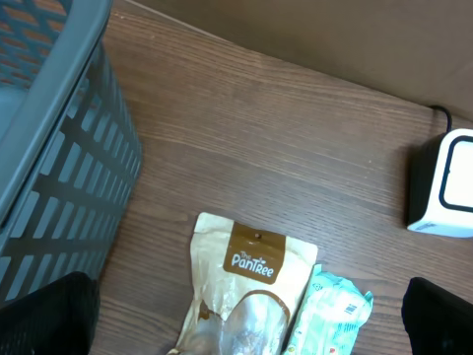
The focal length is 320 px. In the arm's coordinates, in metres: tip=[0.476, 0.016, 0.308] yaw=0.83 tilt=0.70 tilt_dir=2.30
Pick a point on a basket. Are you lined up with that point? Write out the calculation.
Basket: pixel (37, 148)
Spot straight below the gripper: (225, 266)
Error right in the picture ≈ -0.086 m
Error up in the picture ≈ 0.053 m
Picture right, in the arm's axes = (cos(yaw), sin(yaw)) = (cos(0.83), sin(0.83)) = (0.675, 0.738)
Picture up, in the arm's axes = (-sin(yaw), cos(yaw)) = (-0.738, 0.675)
Move = error right · picture right + error up · picture up = -0.086 · (0.675, 0.738) + 0.053 · (-0.738, 0.675) = (-0.097, -0.028) m
Target = tip + move = (0.476, 0.016) + (-0.097, -0.028) = (0.379, -0.012) m
Distance to move = √((-0.097)² + (-0.028)²) = 0.101 m
Lined up (within 0.02 m)? 0.101 ≥ 0.02, so no
